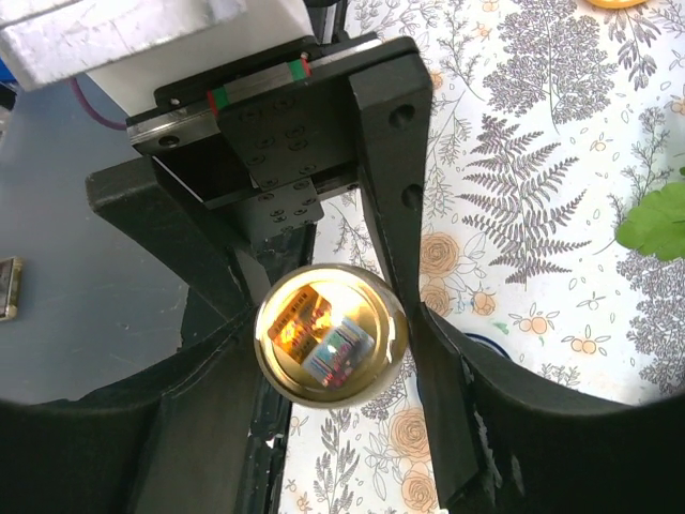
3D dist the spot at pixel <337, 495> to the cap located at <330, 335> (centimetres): 27.8
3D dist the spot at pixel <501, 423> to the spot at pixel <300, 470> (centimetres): 32.5
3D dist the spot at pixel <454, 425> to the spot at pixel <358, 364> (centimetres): 2.9
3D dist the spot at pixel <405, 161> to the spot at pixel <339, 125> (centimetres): 2.5
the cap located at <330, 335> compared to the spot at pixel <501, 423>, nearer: spot at pixel <501, 423>
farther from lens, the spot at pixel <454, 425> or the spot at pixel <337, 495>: spot at pixel <337, 495>
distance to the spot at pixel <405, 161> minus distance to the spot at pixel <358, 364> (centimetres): 2.1
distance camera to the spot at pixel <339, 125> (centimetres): 13.7
